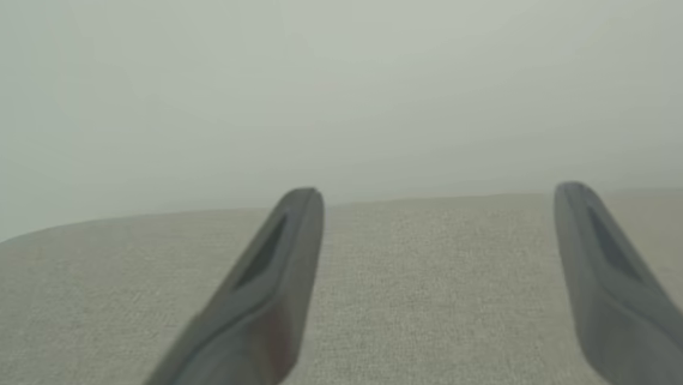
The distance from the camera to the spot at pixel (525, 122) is 67.5 centimeters.
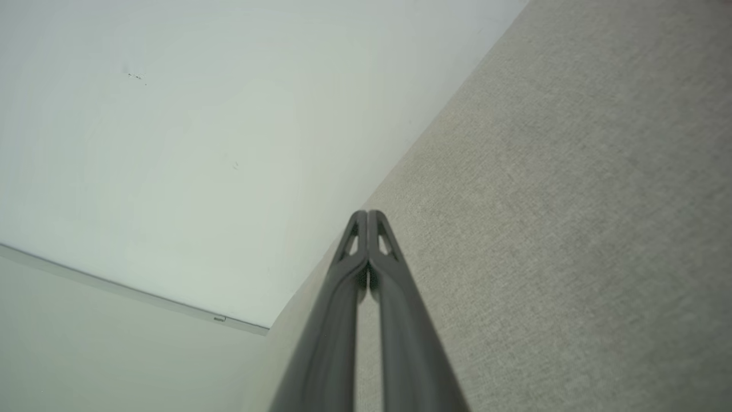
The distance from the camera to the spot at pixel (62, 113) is 58.8 centimeters.
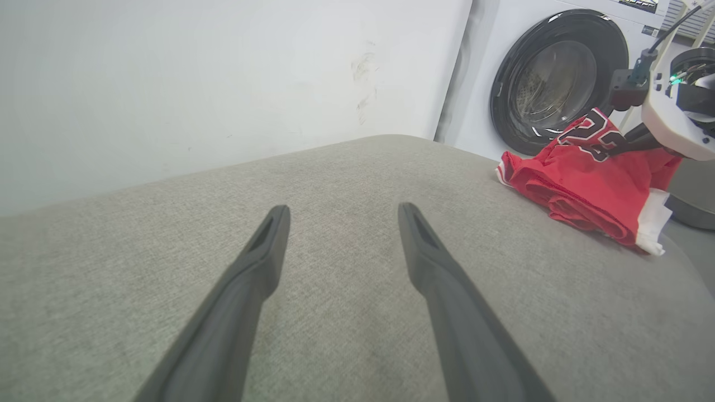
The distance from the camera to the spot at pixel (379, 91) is 74.9 centimeters.
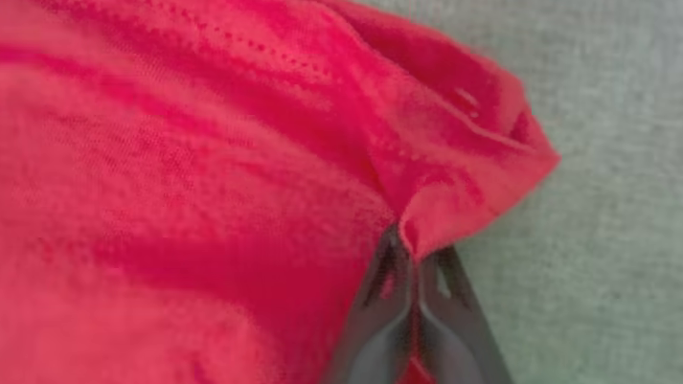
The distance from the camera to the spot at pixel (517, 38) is 10.4 centimeters.
